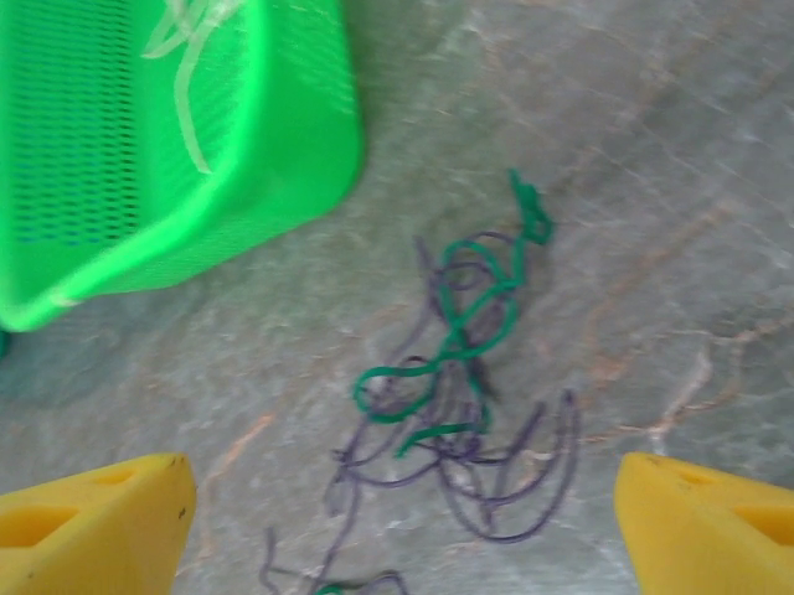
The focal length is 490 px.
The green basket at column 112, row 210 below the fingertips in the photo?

no

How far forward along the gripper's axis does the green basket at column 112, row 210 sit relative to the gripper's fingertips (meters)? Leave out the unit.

0.266

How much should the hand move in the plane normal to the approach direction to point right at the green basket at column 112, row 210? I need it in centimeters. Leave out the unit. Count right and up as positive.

(-20.7, -2.4)

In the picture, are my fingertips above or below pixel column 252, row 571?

above

